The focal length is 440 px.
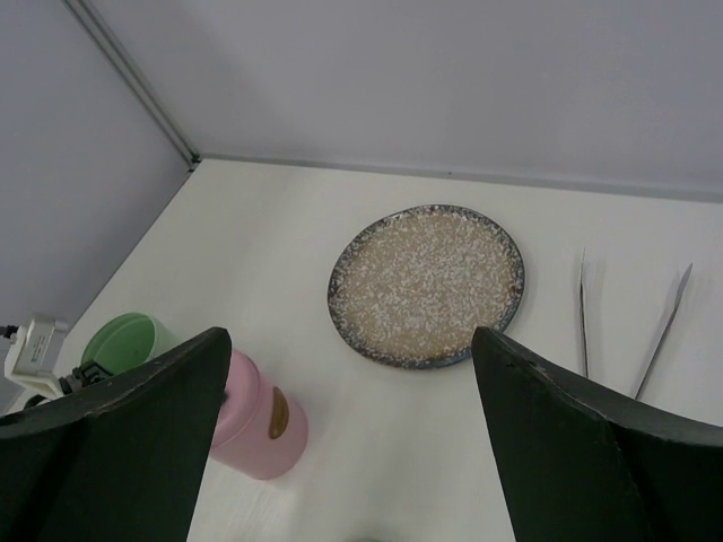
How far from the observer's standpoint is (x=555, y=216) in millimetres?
646

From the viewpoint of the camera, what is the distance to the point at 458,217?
676 millimetres

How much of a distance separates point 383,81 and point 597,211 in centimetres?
36.9

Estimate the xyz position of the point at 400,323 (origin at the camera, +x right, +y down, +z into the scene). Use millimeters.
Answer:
(53, 67, 605)

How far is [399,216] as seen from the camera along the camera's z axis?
704 mm

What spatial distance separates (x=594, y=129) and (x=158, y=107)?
839mm

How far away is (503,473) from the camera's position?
0.12 meters

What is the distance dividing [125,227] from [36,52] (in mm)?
342

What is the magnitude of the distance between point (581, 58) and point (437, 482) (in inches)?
20.83

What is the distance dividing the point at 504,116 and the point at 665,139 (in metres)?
0.21

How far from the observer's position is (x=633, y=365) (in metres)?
0.50

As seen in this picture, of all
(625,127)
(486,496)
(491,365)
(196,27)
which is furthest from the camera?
(196,27)

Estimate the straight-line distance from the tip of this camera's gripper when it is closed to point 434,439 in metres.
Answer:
0.41

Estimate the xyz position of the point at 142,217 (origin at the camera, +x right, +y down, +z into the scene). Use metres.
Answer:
(-0.481, -0.126, 0.969)

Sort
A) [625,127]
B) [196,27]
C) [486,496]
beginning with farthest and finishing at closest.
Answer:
[196,27]
[625,127]
[486,496]

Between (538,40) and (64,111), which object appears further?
(64,111)

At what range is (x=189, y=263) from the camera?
0.81 metres

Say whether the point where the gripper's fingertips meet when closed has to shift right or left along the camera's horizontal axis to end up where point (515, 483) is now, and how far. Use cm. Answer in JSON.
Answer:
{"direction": "right", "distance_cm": 4.2}

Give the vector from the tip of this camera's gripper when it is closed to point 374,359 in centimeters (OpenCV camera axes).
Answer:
(2.1, 9.0, 42.4)

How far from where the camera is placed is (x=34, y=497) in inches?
2.34

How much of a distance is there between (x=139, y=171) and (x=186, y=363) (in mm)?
967

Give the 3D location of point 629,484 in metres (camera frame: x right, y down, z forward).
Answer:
(0.040, 0.031, 0.065)

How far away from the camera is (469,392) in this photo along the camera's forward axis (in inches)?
20.97

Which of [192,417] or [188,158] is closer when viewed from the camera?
[192,417]

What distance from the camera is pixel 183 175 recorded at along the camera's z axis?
104.4cm

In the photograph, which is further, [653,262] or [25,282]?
[25,282]

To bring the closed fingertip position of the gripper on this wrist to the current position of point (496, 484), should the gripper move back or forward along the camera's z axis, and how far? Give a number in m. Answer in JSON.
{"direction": "forward", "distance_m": 0.319}
